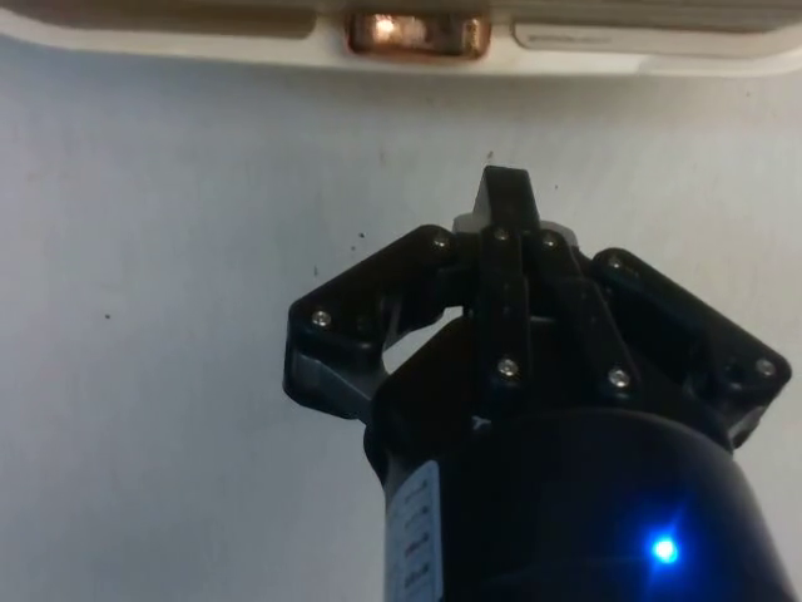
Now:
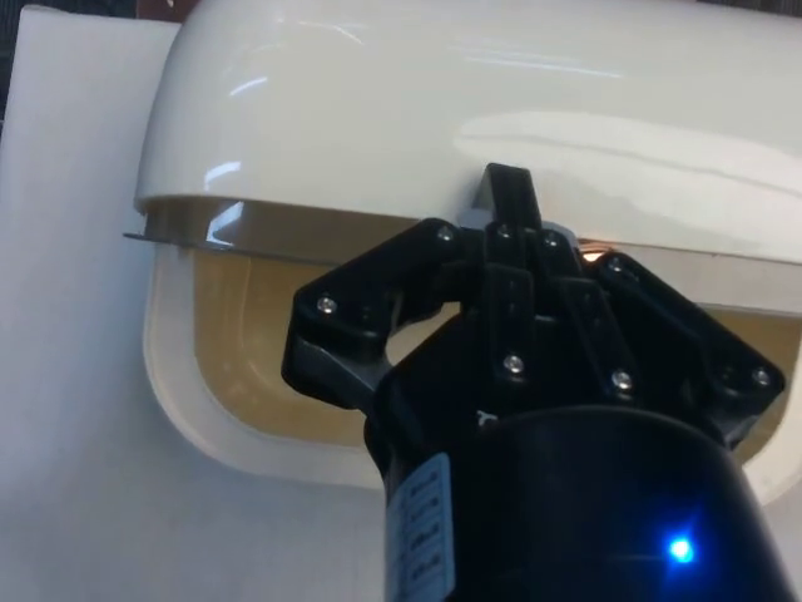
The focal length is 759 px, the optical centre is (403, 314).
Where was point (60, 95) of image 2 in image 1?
out of view
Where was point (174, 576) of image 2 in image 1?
[52, 245]
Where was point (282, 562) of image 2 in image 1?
[186, 221]
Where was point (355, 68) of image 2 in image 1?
out of view
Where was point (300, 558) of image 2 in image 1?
[207, 215]
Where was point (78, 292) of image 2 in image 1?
out of view
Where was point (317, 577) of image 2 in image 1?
[233, 237]
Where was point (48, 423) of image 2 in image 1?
out of view
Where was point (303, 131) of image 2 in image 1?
out of view
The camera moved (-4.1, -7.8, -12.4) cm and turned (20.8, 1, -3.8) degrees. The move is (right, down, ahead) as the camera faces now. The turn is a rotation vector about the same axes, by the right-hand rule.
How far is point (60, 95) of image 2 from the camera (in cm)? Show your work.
In image 1: out of view, so can't triangulate
Estimated depth ≈ 52.9 cm
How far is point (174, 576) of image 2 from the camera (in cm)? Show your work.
In image 1: (52, 245)
Lens distortion: small
Corrected for the turn = (52, 245) rotated by (-20.8, -1, 3.8) degrees = (22, 501)
Shift in x = 22 − 174 = -152 px
Pixels from centre = 22 − 403 = -381 px
Depth = (focal length × move right − pixels from centre × move ahead) ÷ shift = (759 × (-4.1) − (-381) × (-12.4)) ÷ (-152) = (-3111.9 − 4724.4) ÷ (-152) = -7836.3 ÷ (-152) = 51.6 cm
